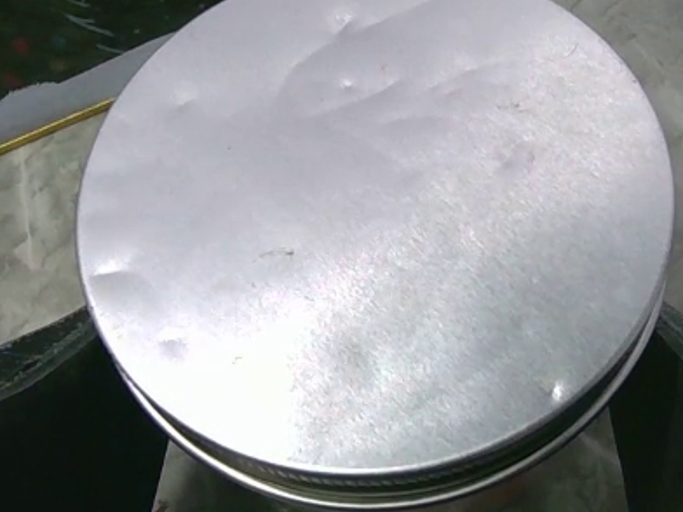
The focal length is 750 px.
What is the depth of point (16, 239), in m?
0.17
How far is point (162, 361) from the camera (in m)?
0.09
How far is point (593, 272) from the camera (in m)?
0.09
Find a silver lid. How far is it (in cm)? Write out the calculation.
Pixel: (370, 215)
Opposite edges: (77, 226), (669, 244)
Apparent size = √((669 − 77)² + (244 − 226)²) = 592 px
Actual size ≈ 7.7 cm
Depth = focal length × actual size ÷ apparent size = 750 × 7.7 ÷ 592 = 9.8 cm
